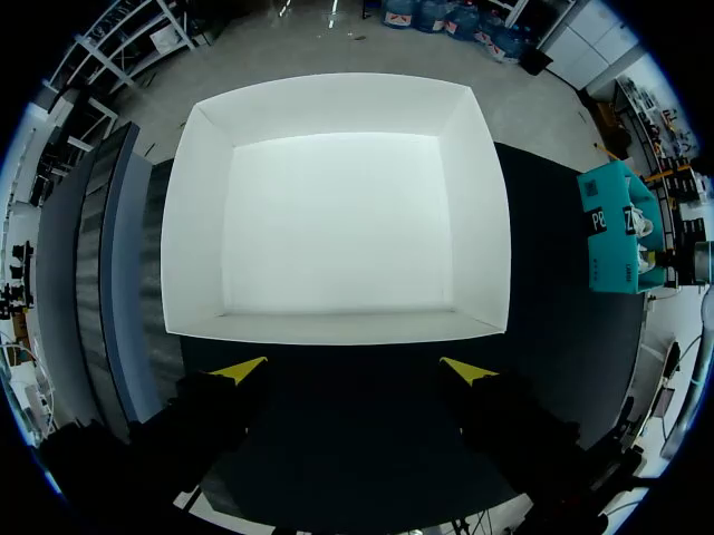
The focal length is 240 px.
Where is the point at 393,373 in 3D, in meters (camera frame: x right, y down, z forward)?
(0.061, 0.160, 0.348)

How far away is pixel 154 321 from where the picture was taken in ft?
1.133

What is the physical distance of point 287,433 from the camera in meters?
0.345

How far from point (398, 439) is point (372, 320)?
0.252 meters

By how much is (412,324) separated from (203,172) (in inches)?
13.98

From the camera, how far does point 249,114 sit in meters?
0.264

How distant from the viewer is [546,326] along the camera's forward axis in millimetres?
351

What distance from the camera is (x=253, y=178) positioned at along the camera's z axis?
345mm

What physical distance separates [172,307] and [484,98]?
25.99 inches

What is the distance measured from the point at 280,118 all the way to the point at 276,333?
30.6 cm

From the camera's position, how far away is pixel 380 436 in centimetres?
34.6

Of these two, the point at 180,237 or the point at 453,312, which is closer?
the point at 180,237

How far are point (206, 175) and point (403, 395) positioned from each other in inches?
18.27

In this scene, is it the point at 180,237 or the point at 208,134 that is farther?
the point at 208,134

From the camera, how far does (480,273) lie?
263 mm

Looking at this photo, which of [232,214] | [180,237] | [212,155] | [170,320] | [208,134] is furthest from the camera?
[232,214]

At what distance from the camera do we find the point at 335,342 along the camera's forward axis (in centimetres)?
21.1

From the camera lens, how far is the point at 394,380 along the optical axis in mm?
348

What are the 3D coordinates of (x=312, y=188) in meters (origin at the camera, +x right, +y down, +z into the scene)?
(-0.065, -0.131, 0.346)

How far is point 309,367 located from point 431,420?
0.784ft

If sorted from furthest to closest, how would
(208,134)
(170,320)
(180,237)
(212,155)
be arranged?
(212,155)
(208,134)
(180,237)
(170,320)

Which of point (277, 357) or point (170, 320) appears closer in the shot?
point (170, 320)

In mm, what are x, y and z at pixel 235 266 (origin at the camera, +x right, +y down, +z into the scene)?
(-190, -10, 344)
